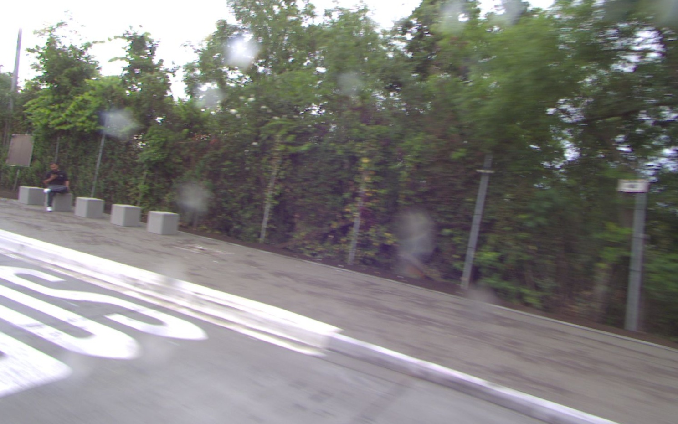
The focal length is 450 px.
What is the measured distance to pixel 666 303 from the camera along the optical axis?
23.8 feet

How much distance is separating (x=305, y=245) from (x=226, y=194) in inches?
112

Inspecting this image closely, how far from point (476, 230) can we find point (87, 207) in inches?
399

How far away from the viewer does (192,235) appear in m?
11.5

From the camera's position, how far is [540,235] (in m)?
7.93

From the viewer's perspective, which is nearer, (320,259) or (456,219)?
(456,219)

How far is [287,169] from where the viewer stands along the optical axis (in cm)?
1082

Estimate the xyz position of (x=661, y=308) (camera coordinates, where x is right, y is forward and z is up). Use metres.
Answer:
(5.17, 7.34, -1.48)

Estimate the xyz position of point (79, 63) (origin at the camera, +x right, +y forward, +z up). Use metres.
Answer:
(-9.30, 15.83, 5.11)

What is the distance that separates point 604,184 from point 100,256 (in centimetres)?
905

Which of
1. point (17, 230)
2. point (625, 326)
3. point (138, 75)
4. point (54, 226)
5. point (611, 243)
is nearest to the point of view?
point (611, 243)

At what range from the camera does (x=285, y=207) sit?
35.4 feet

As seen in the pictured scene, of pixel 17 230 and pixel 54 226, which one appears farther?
pixel 54 226

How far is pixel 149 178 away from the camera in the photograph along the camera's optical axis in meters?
13.5

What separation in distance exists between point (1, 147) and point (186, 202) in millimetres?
11362

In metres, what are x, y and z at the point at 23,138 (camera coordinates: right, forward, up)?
(-12.51, 17.51, 2.78)

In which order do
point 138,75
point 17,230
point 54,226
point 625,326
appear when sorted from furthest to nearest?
point 138,75 → point 54,226 → point 17,230 → point 625,326

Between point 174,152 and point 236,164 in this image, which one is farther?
point 236,164

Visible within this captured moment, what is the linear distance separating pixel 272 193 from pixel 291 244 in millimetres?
1310

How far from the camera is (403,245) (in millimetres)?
9079

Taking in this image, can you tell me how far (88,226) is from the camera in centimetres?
1090

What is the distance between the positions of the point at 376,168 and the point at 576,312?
4431 mm

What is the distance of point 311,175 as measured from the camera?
1033cm
